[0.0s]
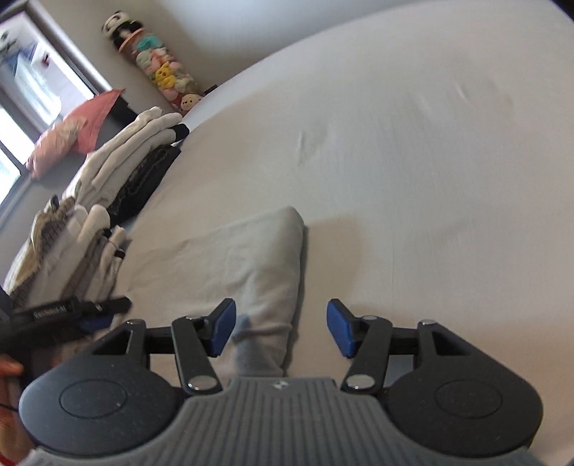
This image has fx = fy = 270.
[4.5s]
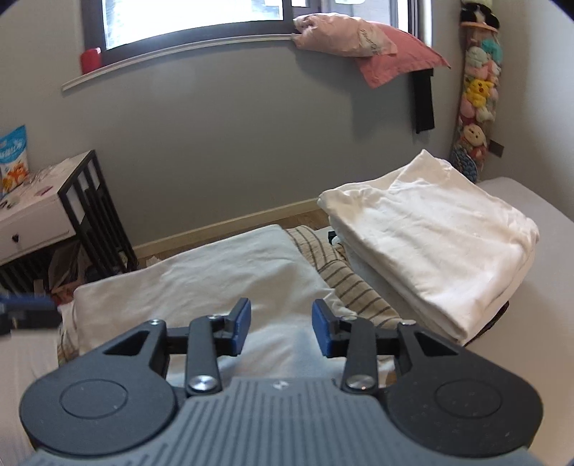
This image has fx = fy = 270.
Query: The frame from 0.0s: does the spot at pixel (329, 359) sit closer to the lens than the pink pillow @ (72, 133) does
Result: Yes.
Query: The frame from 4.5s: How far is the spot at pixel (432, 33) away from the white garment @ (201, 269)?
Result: 173.2 centimeters.
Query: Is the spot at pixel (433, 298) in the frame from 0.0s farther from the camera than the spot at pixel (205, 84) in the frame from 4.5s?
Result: No.
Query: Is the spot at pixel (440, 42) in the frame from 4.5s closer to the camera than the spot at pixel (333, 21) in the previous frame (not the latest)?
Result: Yes.
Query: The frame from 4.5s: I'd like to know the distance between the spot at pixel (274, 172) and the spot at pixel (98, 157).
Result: 81.5 centimeters.
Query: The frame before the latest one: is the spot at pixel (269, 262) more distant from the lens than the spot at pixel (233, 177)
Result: No.
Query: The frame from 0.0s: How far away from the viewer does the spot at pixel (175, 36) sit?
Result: 146.6 centimeters.
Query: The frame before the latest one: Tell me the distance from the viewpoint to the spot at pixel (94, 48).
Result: 120.7 centimeters.
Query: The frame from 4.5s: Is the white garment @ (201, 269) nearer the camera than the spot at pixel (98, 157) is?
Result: Yes.
